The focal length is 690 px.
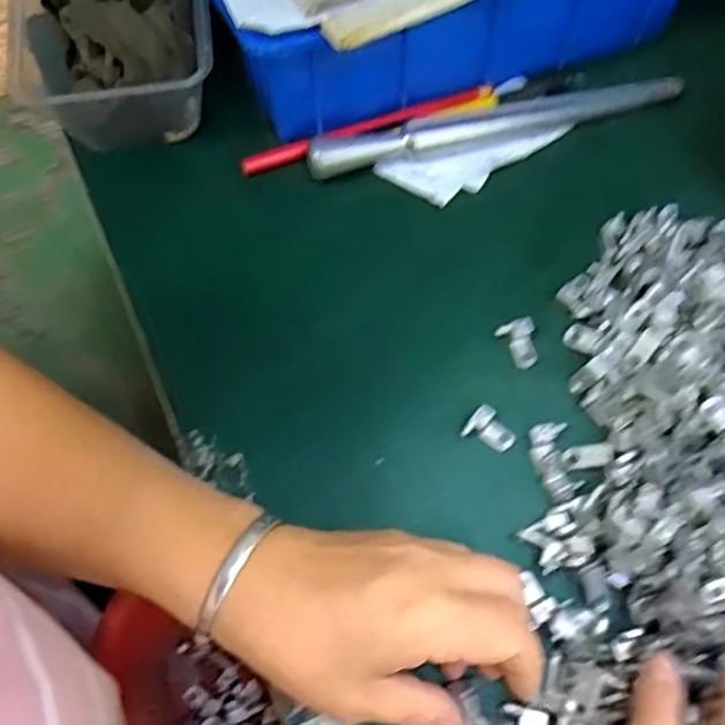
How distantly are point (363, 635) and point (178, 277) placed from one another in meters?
0.242

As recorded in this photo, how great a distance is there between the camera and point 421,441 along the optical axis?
0.348m

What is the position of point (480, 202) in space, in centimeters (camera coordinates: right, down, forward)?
(7.1, -9.6, 41.3)

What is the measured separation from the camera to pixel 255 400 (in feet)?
1.204

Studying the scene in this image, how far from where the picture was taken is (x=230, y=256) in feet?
1.328

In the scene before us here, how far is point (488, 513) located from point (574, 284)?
13.6 centimetres

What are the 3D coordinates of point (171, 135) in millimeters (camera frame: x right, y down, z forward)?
(-119, -141, 429)

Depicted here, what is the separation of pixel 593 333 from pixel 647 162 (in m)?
0.136

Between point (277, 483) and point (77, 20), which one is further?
point (77, 20)

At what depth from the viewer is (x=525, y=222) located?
0.407 meters

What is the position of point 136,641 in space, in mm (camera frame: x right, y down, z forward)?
(-122, 150, 371)

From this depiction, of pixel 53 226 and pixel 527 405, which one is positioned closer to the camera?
pixel 527 405

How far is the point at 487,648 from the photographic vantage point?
0.251 meters

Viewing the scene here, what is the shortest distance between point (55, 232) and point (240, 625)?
1270 mm

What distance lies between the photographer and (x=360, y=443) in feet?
1.141

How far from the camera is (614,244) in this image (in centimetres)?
38.9

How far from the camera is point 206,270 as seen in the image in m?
0.403

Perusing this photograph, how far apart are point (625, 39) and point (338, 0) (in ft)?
0.688

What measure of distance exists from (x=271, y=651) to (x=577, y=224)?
0.288 metres

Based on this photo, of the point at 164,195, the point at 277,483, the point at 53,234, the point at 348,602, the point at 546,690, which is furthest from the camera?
the point at 53,234

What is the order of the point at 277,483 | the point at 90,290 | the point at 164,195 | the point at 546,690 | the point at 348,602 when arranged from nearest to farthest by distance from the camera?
the point at 348,602 < the point at 546,690 < the point at 277,483 < the point at 164,195 < the point at 90,290

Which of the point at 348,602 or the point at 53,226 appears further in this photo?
the point at 53,226

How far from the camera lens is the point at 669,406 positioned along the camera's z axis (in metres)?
0.320
